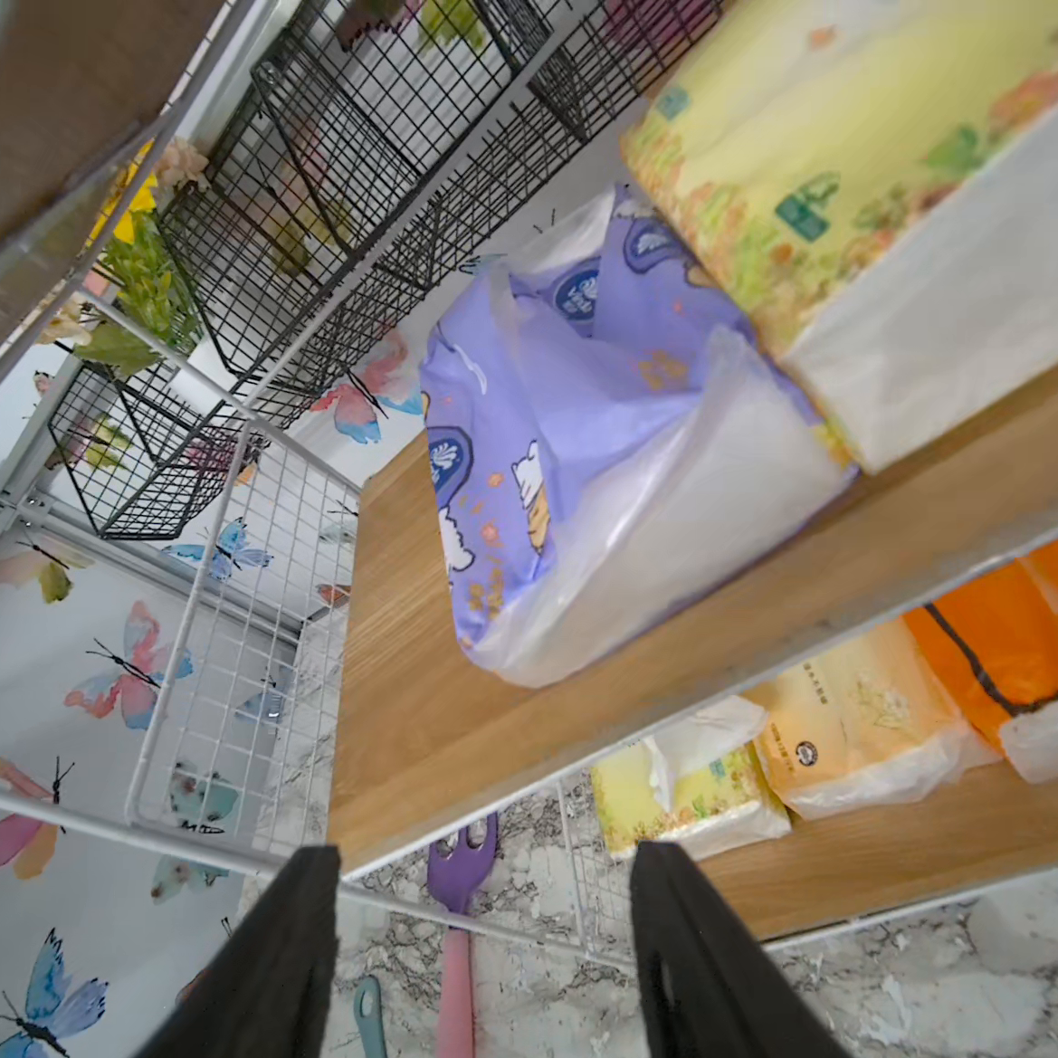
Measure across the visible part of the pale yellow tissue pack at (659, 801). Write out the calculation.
Real size ~ 9.7 cm
Endpoints: (595, 801), (778, 801)
Size in the image = 778 - 595 = 183 px
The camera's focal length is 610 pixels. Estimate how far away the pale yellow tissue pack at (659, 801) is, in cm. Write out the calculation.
Depth = focal length * real size / size in the image = 610 * 9.7 / 183 = 32.3 cm
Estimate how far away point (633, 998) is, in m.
0.356
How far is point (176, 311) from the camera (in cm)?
37.1
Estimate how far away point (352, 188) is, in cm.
44.5
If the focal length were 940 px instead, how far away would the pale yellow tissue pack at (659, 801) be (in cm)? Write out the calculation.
Depth = focal length * real size / size in the image = 940 * 9.7 / 183 = 49.8 cm
